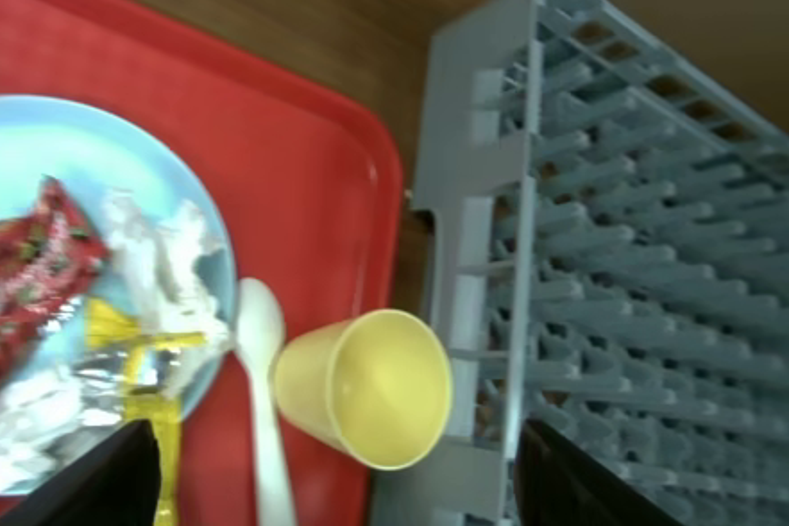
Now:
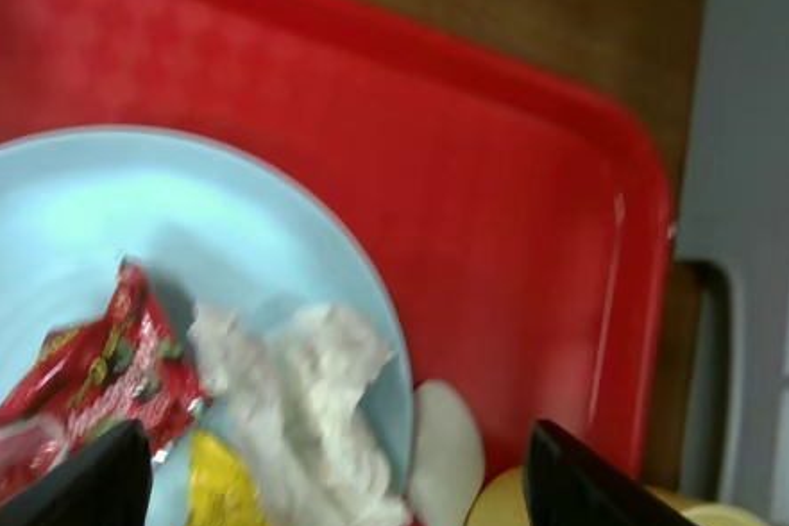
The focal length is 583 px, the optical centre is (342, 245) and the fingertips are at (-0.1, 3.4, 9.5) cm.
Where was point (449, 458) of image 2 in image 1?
[261, 322]
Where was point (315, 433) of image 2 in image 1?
[172, 272]
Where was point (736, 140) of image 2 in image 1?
[441, 136]
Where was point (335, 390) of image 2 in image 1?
[186, 249]
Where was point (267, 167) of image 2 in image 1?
[140, 127]
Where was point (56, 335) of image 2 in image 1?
out of view
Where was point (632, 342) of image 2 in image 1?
[380, 259]
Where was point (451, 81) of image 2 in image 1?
[264, 89]
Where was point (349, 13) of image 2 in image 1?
[196, 39]
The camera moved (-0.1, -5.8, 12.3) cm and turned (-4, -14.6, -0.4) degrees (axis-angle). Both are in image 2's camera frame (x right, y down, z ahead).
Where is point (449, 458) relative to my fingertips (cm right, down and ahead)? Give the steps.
Match in image 1: (261, 322)
Lens distortion: small
With the camera's turn undone = (261, 322) rotated by (4, 14.6, 0.4) degrees = (410, 280)
Disparity in y = 280 - 458 = -178 px
Pixels from centre = 280 - 245 = 35 px
Depth = (focal length × move down - pixels from centre × move ahead) / disparity = (583 × (-5.8) - 35 × 12.3) / (-178) = (-3381.4 - 430.5) / (-178) = -3811.9 / (-178) = 21.4 cm
Right of the camera = (x - centre x) × depth / focal length = (449 - 342) × 21.4 / 583 = 3.9 cm
Down from the camera = (y - centre y) × depth / focal length = (458 - 245) × 21.4 / 583 = 7.8 cm
From the fingertips = (right, down, depth) - fingertips = (3.9, 7.8, 21.4) - (-0.1, 3.4, 9.5) = (4.0, 4.4, 11.9) cm
Between the fingers? no
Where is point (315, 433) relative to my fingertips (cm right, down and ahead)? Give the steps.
Match in image 1: (172, 272)
Lens distortion: small
With the camera's turn undone = (172, 272) rotated by (4, 14.6, 0.4) degrees = (325, 230)
Disparity in y = 230 - 433 = -203 px
Pixels from centre = 230 - 245 = -15 px
Depth = (focal length × move down - pixels from centre × move ahead) / disparity = (583 × (-5.8) - (-15) × 12.3) / (-203) = (-3381.4 - (-184.5)) / (-203) = -3196.9 / (-203) = 15.7 cm
Right of the camera = (x - centre x) × depth / focal length = (315 - 342) × 15.7 / 583 = -0.7 cm
Down from the camera = (y - centre y) × depth / focal length = (433 - 245) × 15.7 / 583 = 5.1 cm
From the fingertips = (right, down, depth) - fingertips = (-0.7, 5.1, 15.7) - (-0.1, 3.4, 9.5) = (-0.6, 1.7, 6.2) cm
Between the fingers? no
